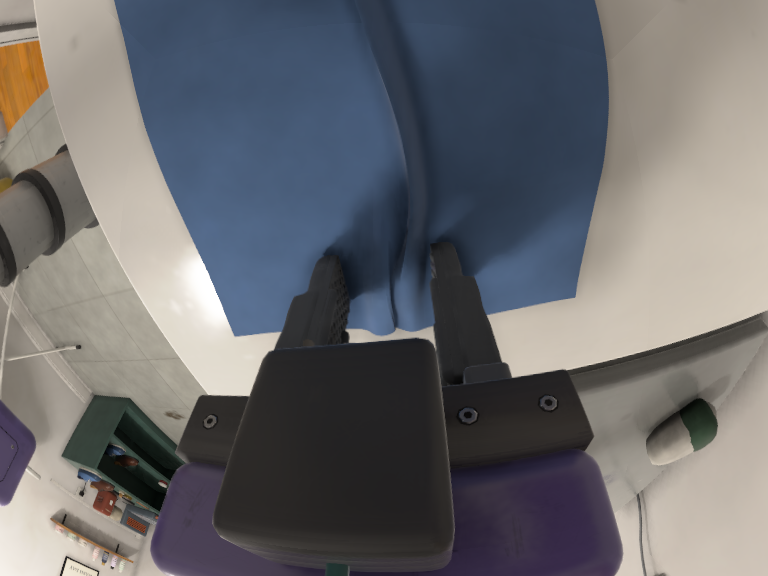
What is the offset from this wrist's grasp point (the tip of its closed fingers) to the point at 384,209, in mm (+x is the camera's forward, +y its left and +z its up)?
(-26, 2, 25)

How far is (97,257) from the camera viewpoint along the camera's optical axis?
114.6 centimetres

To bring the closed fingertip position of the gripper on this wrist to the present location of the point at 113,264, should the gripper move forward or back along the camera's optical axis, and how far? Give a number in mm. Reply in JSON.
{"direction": "forward", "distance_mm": 1009}

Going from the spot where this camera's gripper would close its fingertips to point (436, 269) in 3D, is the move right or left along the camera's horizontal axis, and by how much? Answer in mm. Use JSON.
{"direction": "right", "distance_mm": 18}

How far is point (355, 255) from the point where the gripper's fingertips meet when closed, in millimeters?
18

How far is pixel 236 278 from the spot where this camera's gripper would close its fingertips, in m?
0.077

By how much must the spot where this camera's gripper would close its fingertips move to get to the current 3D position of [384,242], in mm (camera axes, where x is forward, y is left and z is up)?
(-20, 2, 12)

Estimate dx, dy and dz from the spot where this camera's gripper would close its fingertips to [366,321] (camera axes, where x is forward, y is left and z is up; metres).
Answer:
(0.015, 0.011, -0.024)

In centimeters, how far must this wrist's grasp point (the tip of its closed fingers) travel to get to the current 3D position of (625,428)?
30.0

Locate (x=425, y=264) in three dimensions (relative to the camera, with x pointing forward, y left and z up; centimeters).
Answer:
(15.3, -1.9, 1.1)

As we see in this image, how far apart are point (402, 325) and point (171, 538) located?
142 mm

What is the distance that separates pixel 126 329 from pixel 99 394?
1.121 m

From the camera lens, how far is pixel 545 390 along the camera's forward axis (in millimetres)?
66

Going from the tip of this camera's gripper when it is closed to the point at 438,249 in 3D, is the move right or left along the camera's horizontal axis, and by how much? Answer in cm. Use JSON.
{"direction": "right", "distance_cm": 2.1}

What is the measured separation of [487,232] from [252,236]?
0.107 meters

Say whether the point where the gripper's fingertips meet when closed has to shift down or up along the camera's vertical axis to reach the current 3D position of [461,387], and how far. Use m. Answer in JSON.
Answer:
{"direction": "down", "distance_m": 0.029}

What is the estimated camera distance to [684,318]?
0.174 m

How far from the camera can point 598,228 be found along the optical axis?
141 mm

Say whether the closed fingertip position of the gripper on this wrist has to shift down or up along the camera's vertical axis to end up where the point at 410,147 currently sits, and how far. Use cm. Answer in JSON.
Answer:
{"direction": "up", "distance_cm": 4.3}

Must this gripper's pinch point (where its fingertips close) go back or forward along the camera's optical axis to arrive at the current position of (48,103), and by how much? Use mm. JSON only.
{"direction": "forward", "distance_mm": 560}
